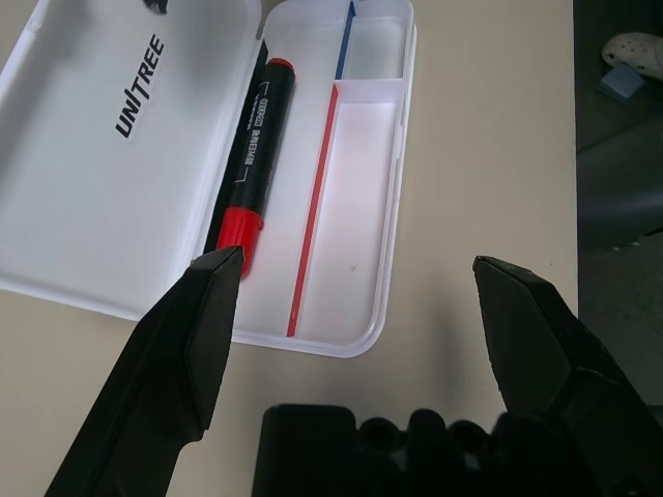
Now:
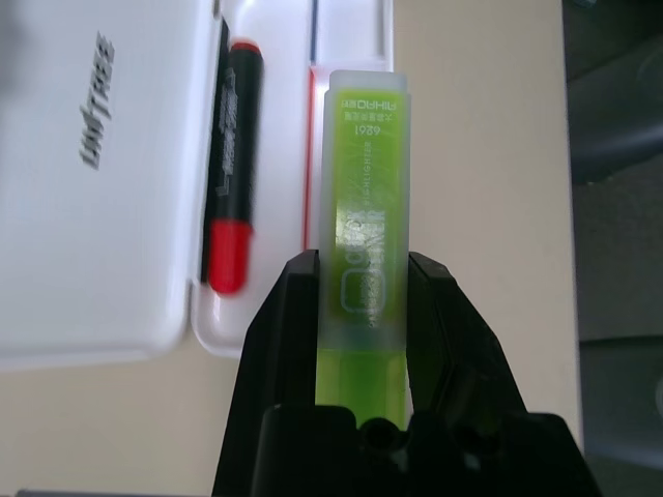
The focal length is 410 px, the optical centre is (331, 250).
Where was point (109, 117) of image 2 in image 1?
[147, 97]
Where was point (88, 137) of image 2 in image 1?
[126, 112]
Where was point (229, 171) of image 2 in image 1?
[249, 162]
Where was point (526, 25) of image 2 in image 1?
[541, 65]
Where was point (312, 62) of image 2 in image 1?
[337, 79]
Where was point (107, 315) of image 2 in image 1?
[110, 274]
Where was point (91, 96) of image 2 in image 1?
[136, 81]
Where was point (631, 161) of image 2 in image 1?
[652, 223]
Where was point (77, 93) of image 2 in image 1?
[124, 74]
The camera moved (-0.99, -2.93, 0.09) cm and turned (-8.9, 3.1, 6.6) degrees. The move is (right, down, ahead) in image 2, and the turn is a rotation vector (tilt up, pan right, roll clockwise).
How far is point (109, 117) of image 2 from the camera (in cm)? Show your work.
Same point in image 1: (147, 97)
Lens distortion: small
With the camera's turn undone = (147, 97) rotated by (8.9, -3.1, -6.6) degrees = (83, 40)
Disparity in y = 40 − 117 = -77 px
Pixels from centre = 40 − 250 = -210 px
Depth = (focal length × move down − pixels from centre × move ahead) ÷ disparity = (410 × (-2.93) − (-210) × 0.09) ÷ (-77) = (-1201.3 − (-18.9)) ÷ (-77) = -1182.4 ÷ (-77) = 15.4 cm
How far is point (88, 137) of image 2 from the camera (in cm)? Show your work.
Same point in image 1: (126, 112)
Lens distortion: small
With the camera's turn undone = (126, 112) rotated by (8.9, -3.1, -6.6) degrees = (63, 60)
Disparity in y = 60 − 137 = -77 px
Pixels from centre = 60 − 250 = -190 px
Depth = (focal length × move down − pixels from centre × move ahead) ÷ disparity = (410 × (-2.93) − (-190) × 0.09) ÷ (-77) = (-1201.3 − (-17.1)) ÷ (-77) = -1184.2 ÷ (-77) = 15.4 cm
